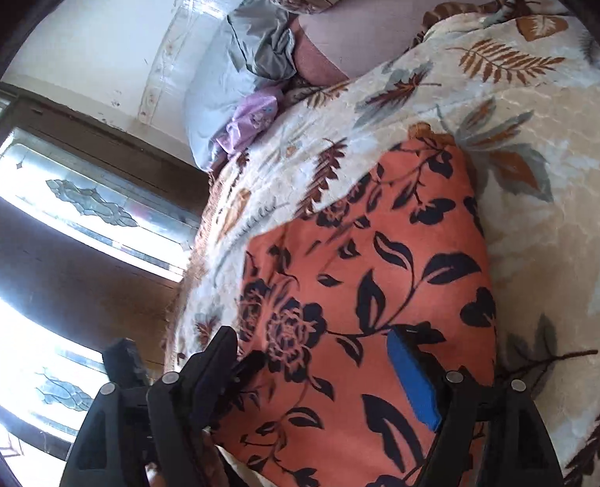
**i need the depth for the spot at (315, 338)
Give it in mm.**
Looks like 156 mm.

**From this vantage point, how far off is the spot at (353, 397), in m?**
The spot at (353, 397) sits about 0.112 m away.

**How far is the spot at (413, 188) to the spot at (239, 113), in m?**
Around 0.565 m.

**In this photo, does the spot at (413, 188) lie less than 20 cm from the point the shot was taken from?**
yes

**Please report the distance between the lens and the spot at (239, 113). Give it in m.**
Roughly 0.557 m.

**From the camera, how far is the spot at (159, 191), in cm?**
Looks like 102.6 cm.

